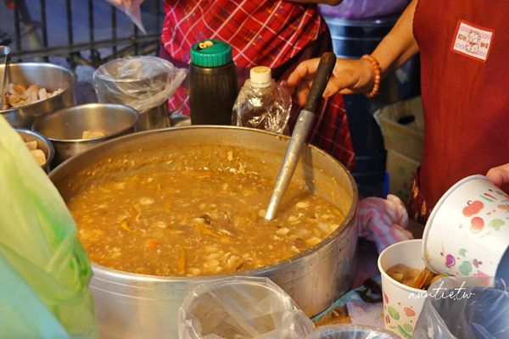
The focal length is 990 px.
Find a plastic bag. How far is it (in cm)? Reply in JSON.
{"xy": [137, 81], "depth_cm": 198.0}
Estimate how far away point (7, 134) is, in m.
1.123
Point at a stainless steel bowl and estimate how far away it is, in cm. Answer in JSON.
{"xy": [81, 122], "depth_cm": 191.0}
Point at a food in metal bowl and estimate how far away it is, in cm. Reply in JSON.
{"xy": [192, 216], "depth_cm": 171.0}
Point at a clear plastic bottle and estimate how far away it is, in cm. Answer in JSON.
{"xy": [262, 103], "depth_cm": 175.8}
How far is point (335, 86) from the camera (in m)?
1.915
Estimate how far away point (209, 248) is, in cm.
160.1
